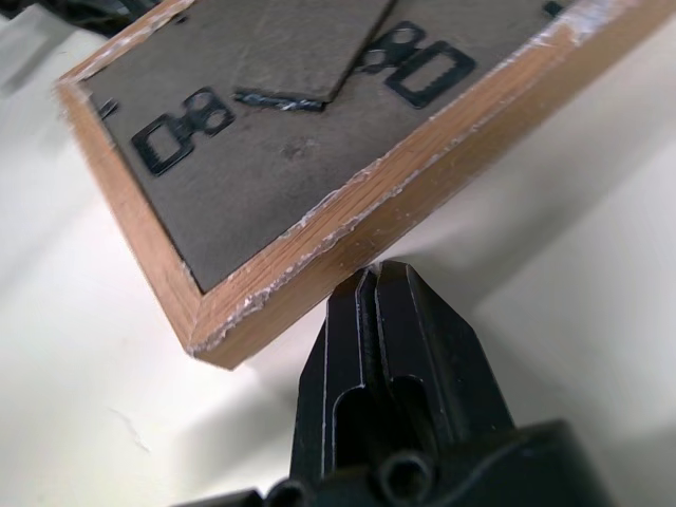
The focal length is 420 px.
Question: Camera distance of the surface at (206, 300)?
[a] 13.2 cm [b] 8.6 cm
Answer: [b]

Question: Camera distance of the surface at (558, 24)?
[a] 5.9 cm [b] 9.3 cm
Answer: [b]

Question: Camera distance of the surface at (112, 109)?
[a] 7.0 cm [b] 13.3 cm
Answer: [b]

Question: Camera distance of the surface at (476, 286)?
[a] 18.3 cm [b] 34.0 cm [c] 5.4 cm [d] 9.9 cm
Answer: [d]

Question: Camera distance of the surface at (585, 419)?
[a] 8.3 cm [b] 13.8 cm
Answer: [a]

Question: Camera distance of the surface at (561, 183)?
[a] 15.3 cm [b] 10.4 cm
Answer: [b]

Question: Please tell me the depth of the surface at (425, 393) as seen from the camera.
[a] 5.9 cm [b] 3.3 cm
Answer: [a]

